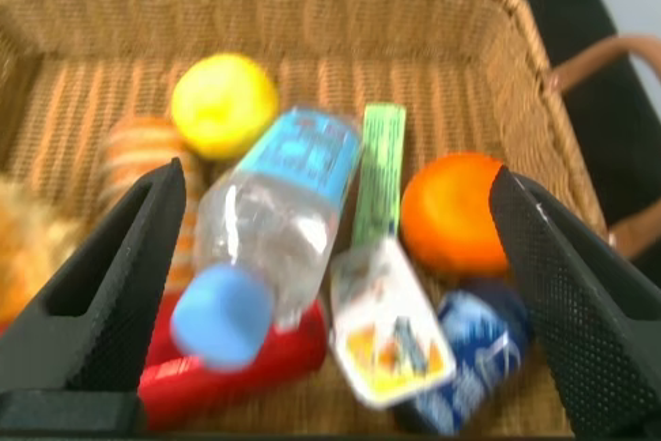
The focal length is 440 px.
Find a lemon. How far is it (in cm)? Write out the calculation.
Position in the image: (223, 95)
Edge pixels: (188, 143), (257, 65)
Size in the image = √((257 − 188)² + (143 − 65)²) = 104 px
Actual size ≈ 6.6 cm
Depth = focal length × actual size / size in the image = 440 × 6.6 / 104 = 27.9 cm
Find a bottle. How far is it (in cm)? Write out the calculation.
Position in the image: (269, 208)
Edge pixels: (198, 219), (328, 259)
Size in the image = √((328 − 198)² + (259 − 219)²) = 136 px
Actual size ≈ 6.0 cm
Depth = focal length × actual size / size in the image = 440 × 6.0 / 136 = 19.4 cm
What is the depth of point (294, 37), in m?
0.360
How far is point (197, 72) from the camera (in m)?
0.268
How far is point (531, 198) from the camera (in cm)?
11.0
